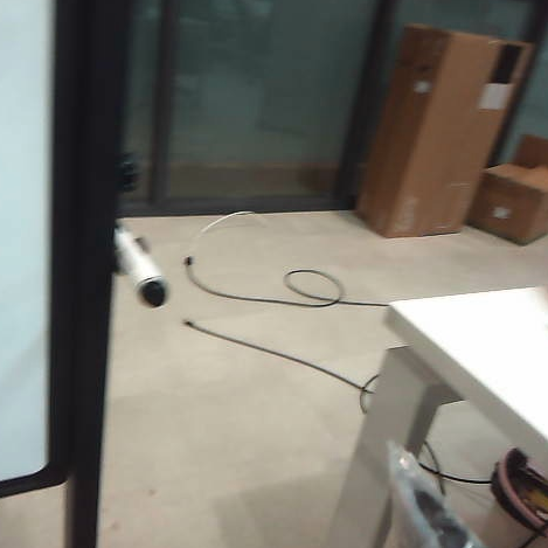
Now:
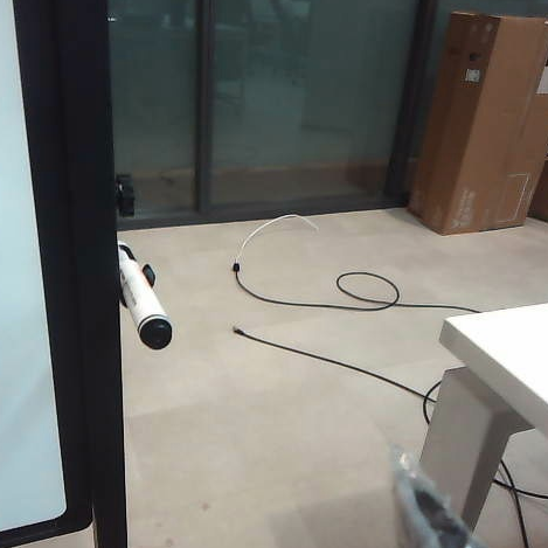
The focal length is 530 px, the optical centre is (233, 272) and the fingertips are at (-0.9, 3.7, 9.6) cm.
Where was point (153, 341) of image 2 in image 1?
[152, 300]
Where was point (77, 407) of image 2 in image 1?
[67, 367]
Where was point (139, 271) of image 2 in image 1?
[132, 243]
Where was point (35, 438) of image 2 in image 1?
[25, 397]
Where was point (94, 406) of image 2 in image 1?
[83, 365]
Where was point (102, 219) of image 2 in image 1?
[108, 189]
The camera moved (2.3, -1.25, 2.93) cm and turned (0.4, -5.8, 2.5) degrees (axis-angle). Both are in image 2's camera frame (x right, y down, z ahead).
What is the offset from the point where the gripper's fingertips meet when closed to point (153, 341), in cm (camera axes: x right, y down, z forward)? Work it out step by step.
Same point in image 1: (152, 300)
Lens distortion: small
Corrected for the turn = (152, 300) rotated by (-0.4, 5.8, -2.5) degrees = (208, 306)
Disparity in x = 208 - 153 = 55 px
Pixels from centre = 208 - 233 = -25 px
Depth = (focal length * move right - pixels from centre * move ahead) / disparity = (530 * 2.3 - (-25) * 2.93) / 55 = (1219 - (-73.25)) / 55 = 1292.25 / 55 = 23.5 cm
Right of the camera = (x - centre x) * depth / focal length = (153 - 233) * 23.5 / 530 = -3.5 cm
Down from the camera = (y - centre y) * depth / focal length = (341 - 272) * 23.5 / 530 = 3.1 cm
Offset = (right, down, depth) - fingertips = (-3.5, 3.1, 23.5) - (-0.9, 3.7, 9.6) = (-2.6, -0.6, 13.9) cm
Is that point where the fingertips would close? no
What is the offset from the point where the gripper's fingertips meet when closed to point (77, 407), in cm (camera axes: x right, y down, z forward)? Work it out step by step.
Same point in image 1: (67, 367)
Lens distortion: small
Corrected for the turn = (67, 367) rotated by (-0.4, 5.8, -2.5) degrees = (128, 374)
Disparity in x = 128 - 77 = 51 px
Pixels from centre = 128 - 233 = -105 px
Depth = (focal length * move right - pixels from centre * move ahead) / disparity = (530 * 2.3 - (-105) * 2.93) / 51 = (1219 - (-307.65)) / 51 = 1526.65 / 51 = 29.9 cm
Right of the camera = (x - centre x) * depth / focal length = (77 - 233) * 29.9 / 530 = -8.8 cm
Down from the camera = (y - centre y) * depth / focal length = (407 - 272) * 29.9 / 530 = 7.6 cm
Offset = (right, down, depth) - fingertips = (-8.8, 7.6, 29.9) - (-0.9, 3.7, 9.6) = (-7.9, 3.9, 20.3) cm
Is that point where the fingertips would close? no
